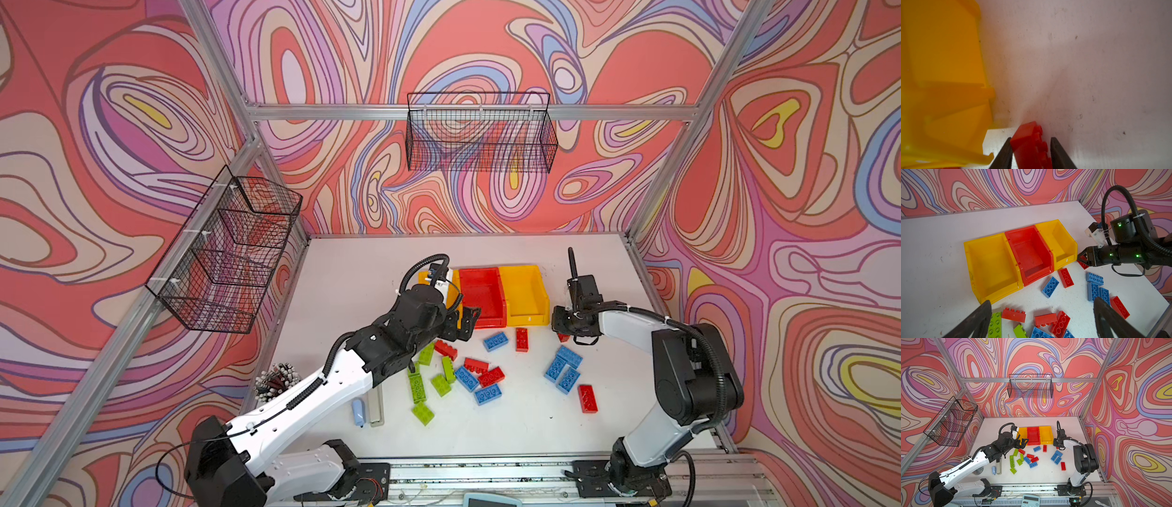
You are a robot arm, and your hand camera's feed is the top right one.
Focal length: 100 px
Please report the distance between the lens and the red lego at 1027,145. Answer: 3 inches.
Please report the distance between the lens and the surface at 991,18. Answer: 4 inches.
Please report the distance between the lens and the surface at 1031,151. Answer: 3 inches.
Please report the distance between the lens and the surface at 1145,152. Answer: 4 inches.
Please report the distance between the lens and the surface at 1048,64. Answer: 4 inches.
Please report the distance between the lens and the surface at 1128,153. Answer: 4 inches.
